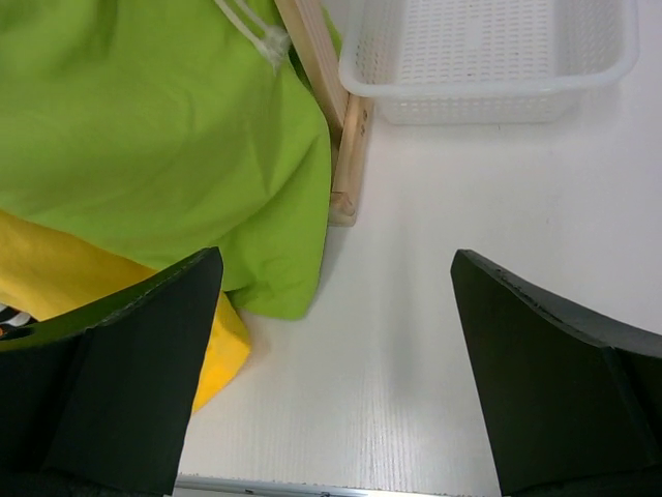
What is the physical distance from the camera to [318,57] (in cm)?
36.4

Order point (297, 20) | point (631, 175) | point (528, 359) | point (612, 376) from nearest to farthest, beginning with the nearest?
point (612, 376)
point (528, 359)
point (297, 20)
point (631, 175)

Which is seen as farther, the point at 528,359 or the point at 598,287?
the point at 598,287

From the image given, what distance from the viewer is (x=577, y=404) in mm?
73

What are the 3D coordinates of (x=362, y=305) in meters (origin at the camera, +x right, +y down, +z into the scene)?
(0.024, 0.069, 0.448)

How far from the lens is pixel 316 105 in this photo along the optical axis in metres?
0.375

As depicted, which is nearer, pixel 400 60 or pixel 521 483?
pixel 521 483

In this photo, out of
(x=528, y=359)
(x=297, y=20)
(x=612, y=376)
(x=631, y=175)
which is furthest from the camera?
(x=631, y=175)

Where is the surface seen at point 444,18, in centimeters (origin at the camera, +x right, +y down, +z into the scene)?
(14.6, -32.2, 56.1)

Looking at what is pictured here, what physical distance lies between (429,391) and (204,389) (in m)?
0.238

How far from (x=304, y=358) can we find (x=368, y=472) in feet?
0.428

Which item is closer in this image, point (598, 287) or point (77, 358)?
point (77, 358)

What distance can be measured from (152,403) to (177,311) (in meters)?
0.025

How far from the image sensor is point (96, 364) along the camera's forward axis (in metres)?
0.074

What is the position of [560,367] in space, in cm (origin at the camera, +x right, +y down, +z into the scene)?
(4.4, 2.5, 7.9)

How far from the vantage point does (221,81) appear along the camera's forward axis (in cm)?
28.6

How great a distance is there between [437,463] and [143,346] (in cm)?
35.5

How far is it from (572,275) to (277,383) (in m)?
0.334

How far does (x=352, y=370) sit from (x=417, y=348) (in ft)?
0.238

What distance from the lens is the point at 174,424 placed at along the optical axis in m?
0.108

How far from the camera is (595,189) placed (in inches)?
17.49

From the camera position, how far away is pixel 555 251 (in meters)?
0.428

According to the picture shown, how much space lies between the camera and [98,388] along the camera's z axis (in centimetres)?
7.5
